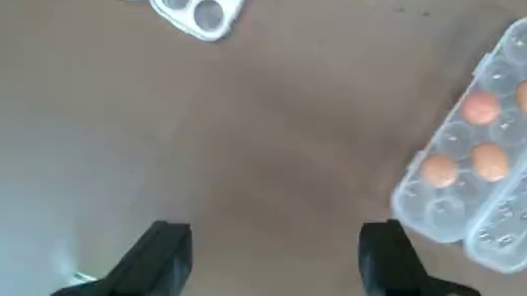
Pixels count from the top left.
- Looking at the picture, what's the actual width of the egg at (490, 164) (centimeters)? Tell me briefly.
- The breadth of the egg at (490, 164) is about 5.0 centimetres.
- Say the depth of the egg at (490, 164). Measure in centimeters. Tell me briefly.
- The egg at (490, 164) has a depth from the camera of 48.9 centimetres.
